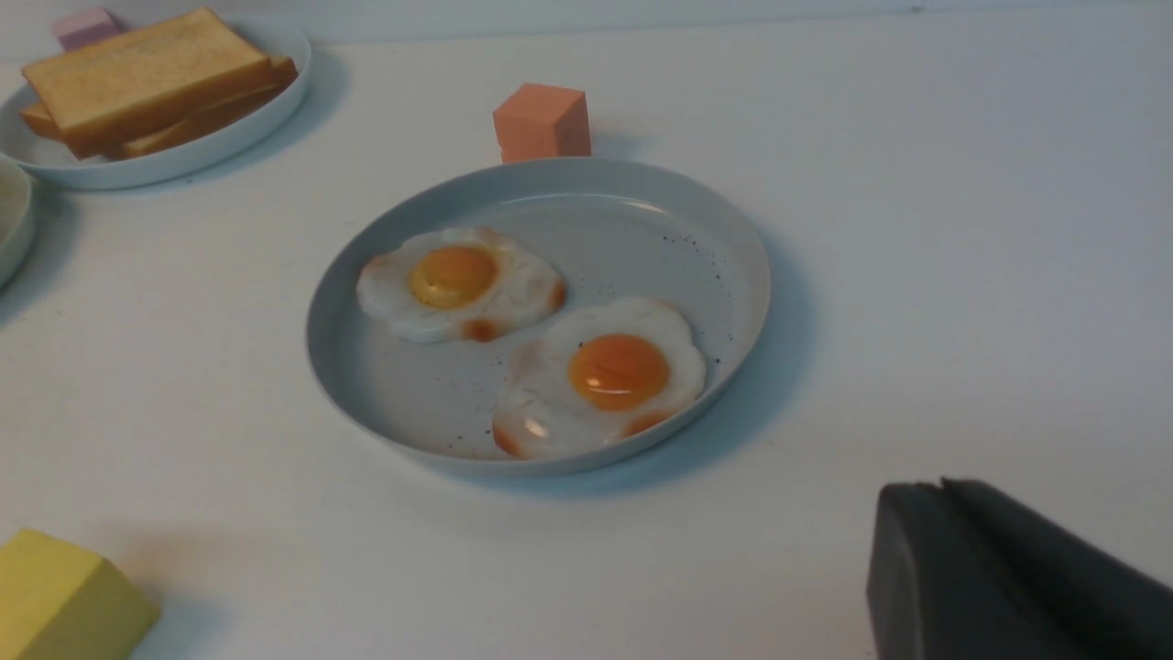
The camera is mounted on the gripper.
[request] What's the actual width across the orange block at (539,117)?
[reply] around 47 mm
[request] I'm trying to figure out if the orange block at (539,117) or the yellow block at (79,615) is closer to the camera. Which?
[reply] the yellow block
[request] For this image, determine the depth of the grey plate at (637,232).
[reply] around 379 mm
